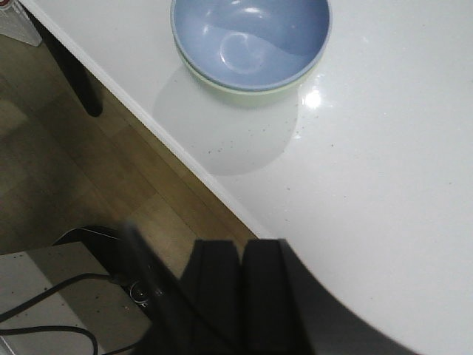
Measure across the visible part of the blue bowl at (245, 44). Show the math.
Actual span: about 12.0 cm
Edge pixels: (177, 45), (324, 45)
Apparent span = 324 - 177 = 147 px
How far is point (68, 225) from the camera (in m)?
1.108
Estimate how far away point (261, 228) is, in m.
0.313
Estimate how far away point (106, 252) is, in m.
0.962
